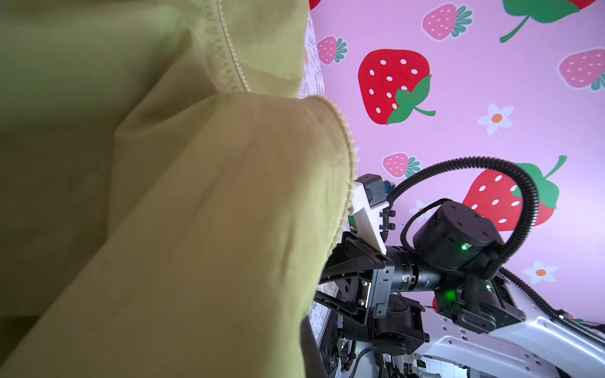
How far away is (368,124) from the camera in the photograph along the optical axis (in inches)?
24.13

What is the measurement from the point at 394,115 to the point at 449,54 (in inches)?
6.33

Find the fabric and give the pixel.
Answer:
[196, 213]

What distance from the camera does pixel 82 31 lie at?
77mm

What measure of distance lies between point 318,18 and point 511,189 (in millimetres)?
657

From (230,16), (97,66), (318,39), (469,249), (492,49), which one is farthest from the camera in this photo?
(318,39)

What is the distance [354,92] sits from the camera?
60.7 centimetres

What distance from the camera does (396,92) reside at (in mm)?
563

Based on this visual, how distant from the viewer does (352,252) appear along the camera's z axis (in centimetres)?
23.8

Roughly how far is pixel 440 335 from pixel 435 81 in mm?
525

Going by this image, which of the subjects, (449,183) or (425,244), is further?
(449,183)

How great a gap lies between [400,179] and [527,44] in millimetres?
352

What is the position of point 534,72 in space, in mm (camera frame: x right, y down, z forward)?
(512, -251, 450)

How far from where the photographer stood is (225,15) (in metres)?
0.15

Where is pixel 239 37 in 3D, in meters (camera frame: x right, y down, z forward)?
(-0.040, -0.111, 0.156)

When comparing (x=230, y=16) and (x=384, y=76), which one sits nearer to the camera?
(x=230, y=16)

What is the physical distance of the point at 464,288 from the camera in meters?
0.24

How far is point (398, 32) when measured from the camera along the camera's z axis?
53.0 cm
